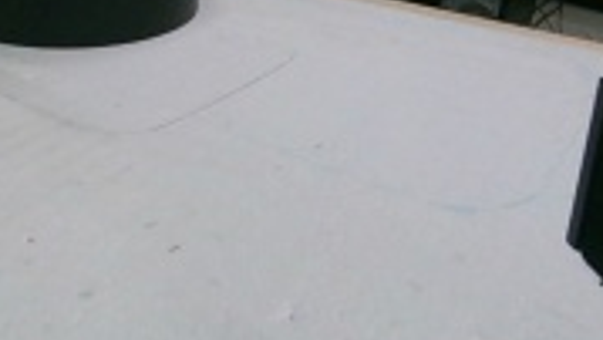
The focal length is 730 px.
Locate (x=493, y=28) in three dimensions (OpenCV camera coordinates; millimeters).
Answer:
(105, -81, 437)

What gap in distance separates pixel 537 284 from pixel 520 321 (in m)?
0.020

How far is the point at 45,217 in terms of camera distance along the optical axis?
0.232 m

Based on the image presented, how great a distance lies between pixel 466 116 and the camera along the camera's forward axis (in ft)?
1.083

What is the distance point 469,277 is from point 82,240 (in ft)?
0.377

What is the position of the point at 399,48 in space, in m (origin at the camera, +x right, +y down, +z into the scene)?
(0.049, -0.064, 0.397)

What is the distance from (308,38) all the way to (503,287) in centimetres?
20.7

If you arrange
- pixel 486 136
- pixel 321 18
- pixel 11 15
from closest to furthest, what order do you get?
pixel 486 136 < pixel 11 15 < pixel 321 18

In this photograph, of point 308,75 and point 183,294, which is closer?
point 183,294

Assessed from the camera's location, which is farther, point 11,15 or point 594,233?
point 11,15

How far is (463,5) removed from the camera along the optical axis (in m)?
1.744

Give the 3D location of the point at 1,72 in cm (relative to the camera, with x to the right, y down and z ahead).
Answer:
(-14.2, -4.5, 32.8)

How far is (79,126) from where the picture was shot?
288mm

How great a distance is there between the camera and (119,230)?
231 millimetres

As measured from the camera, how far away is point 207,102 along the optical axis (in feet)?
1.044

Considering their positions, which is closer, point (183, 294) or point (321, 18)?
point (183, 294)

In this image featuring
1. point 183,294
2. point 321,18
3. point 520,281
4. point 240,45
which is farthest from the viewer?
point 321,18

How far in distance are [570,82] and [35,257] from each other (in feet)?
0.876

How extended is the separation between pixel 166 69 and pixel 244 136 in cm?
7.8

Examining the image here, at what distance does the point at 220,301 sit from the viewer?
20.8 cm

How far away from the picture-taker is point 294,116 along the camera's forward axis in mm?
315

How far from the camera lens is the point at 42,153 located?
0.876ft

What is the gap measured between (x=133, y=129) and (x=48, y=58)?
0.300 ft
